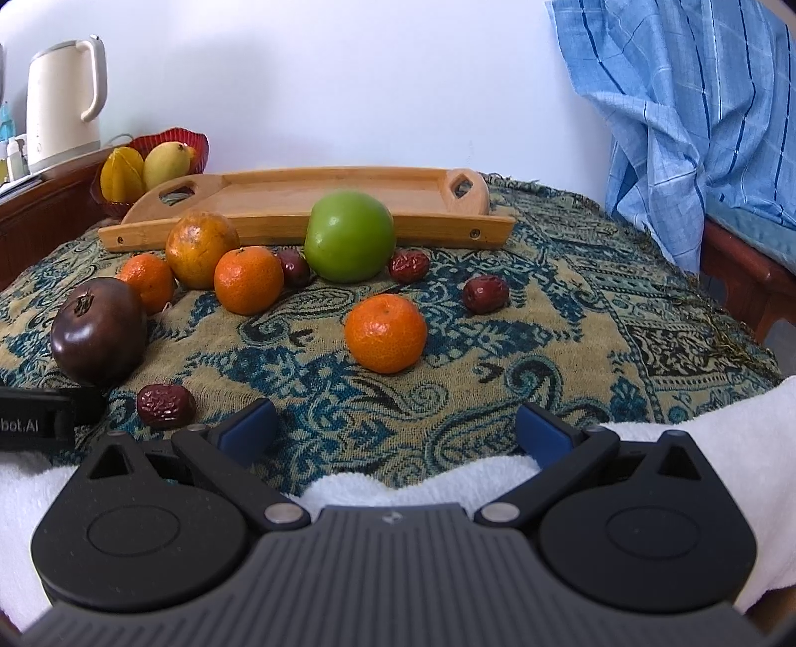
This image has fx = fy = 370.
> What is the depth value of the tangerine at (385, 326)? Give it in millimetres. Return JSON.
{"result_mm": 159}
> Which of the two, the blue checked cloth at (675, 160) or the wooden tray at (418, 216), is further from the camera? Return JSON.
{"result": "blue checked cloth"}
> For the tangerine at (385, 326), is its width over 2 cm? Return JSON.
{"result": true}
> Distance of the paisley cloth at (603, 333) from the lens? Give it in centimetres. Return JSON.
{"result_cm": 19.4}
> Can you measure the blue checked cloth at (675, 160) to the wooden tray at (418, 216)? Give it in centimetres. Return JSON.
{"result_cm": 42.4}
